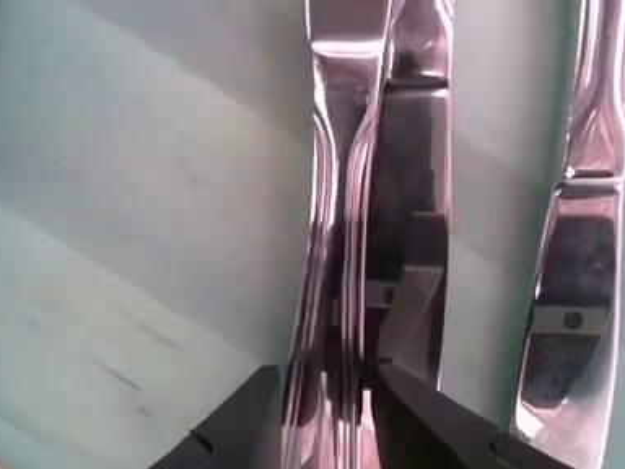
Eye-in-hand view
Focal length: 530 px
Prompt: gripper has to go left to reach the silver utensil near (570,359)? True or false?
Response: false

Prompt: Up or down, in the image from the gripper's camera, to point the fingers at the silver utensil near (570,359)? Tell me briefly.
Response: Up, in its own frame.

